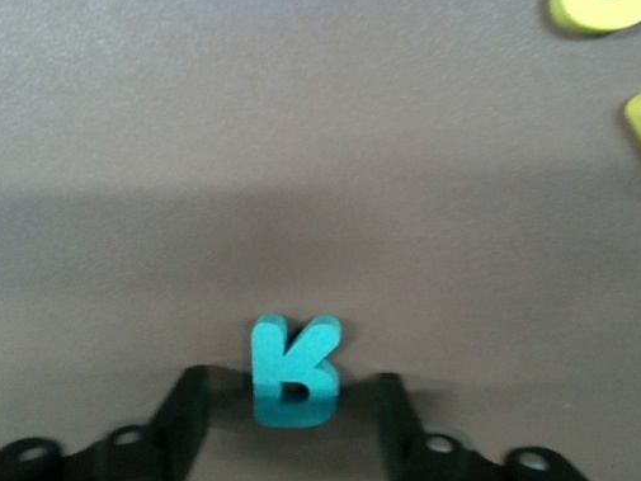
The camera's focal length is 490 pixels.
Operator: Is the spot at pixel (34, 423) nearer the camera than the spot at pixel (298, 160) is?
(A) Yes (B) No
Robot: B
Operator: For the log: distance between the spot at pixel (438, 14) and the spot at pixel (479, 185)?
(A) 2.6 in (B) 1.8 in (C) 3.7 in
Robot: B
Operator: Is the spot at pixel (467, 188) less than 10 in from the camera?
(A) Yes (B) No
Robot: A
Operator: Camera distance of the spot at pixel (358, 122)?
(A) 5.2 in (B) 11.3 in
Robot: A
